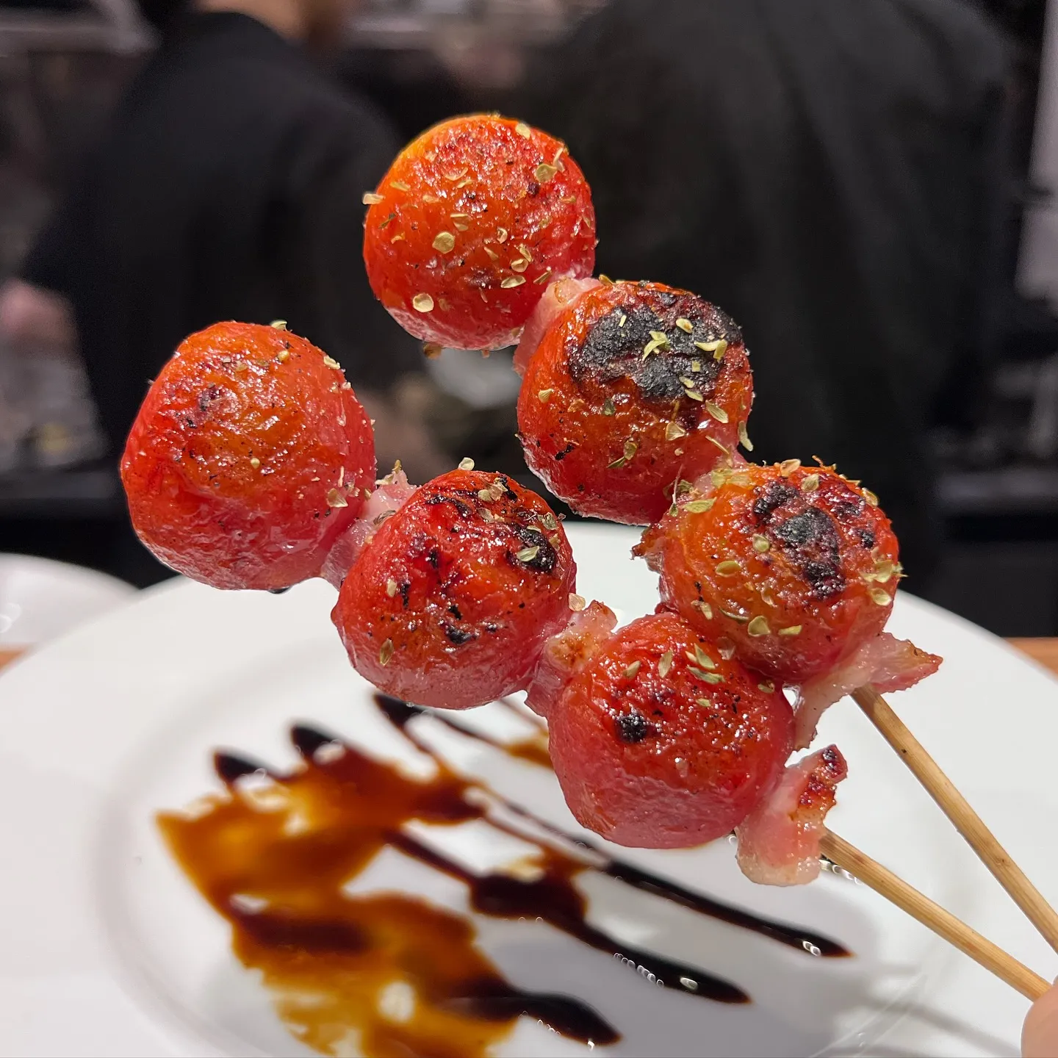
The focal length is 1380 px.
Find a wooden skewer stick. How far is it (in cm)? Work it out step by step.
Location: (932, 915)
Opposite edges: (822, 839), (1042, 993)
Apparent size = sqrt((1042 - 822)^2 + (993 - 839)^2) = 269 px
True size ≈ 3.2 cm
Depth = focal length * true size / apparent size = 1380 * 3.2 / 269 = 16.4 cm
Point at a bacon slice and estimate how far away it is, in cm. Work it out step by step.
Location: (861, 672)
Opposite edges: (797, 713), (920, 649)
Apparent size = sqrt((920 - 797)^2 + (713 - 649)^2) = 139 px
True size ≈ 1.6 cm
Depth = focal length * true size / apparent size = 1380 * 1.6 / 139 = 15.9 cm
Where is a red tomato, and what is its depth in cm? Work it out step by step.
Location: (247, 458)
Opposite edges: (217, 585), (278, 329)
Apparent size = sqrt((278 - 217)^2 + (585 - 329)^2) = 263 px
True size ≈ 3.2 cm
Depth = focal length * true size / apparent size = 1380 * 3.2 / 263 = 16.8 cm
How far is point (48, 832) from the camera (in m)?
0.213
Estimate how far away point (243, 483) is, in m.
0.163
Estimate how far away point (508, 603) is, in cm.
16.0
